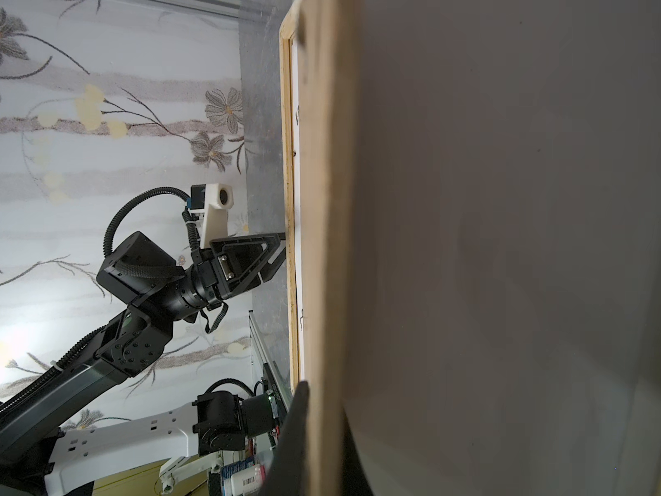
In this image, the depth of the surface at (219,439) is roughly 0.473 m.
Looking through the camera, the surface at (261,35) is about 0.456 m away.
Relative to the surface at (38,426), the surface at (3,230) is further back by 0.211 m.
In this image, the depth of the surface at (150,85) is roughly 0.604 m.
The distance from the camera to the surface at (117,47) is 0.564 m.
